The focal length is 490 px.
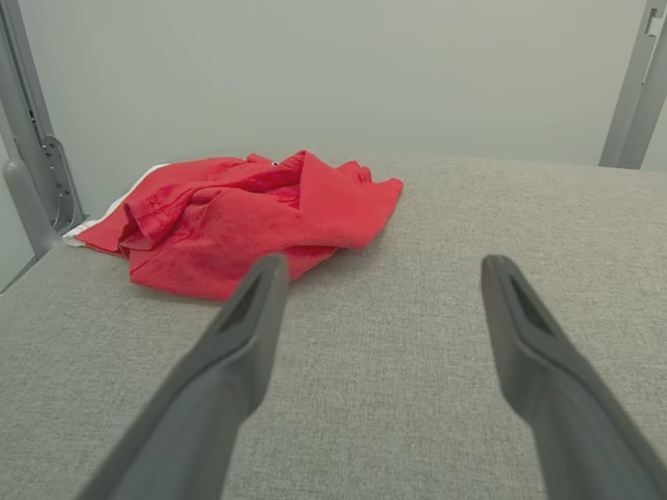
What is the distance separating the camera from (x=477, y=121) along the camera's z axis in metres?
0.788

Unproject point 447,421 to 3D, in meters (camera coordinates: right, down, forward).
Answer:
(0.056, 0.084, 0.234)

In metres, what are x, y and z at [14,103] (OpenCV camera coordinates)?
(-0.513, -0.236, 0.801)

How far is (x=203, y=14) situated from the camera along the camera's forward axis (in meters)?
0.759

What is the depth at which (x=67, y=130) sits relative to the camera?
904 millimetres

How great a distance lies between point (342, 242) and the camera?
0.301 metres

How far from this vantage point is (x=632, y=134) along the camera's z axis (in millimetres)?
766

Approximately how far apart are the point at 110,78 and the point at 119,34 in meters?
0.078

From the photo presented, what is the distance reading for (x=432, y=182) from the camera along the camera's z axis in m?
0.446

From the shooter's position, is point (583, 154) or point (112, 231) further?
point (583, 154)

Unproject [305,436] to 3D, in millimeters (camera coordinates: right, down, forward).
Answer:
(-13, 88, 231)

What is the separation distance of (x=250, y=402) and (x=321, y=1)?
0.757m

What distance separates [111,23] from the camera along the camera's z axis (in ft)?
2.580

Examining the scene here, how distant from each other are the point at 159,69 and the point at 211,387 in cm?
85.1

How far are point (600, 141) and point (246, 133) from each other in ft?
1.981

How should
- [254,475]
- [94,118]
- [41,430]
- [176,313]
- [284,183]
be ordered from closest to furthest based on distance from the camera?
[254,475], [41,430], [176,313], [284,183], [94,118]

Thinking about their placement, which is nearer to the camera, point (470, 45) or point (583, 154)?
point (470, 45)

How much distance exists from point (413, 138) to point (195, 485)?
798 mm

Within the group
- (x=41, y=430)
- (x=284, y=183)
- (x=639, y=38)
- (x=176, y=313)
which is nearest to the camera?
(x=41, y=430)

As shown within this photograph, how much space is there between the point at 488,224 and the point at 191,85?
628mm

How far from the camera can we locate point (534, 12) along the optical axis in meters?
0.691

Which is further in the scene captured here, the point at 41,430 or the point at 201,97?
the point at 201,97

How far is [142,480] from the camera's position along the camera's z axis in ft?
0.203
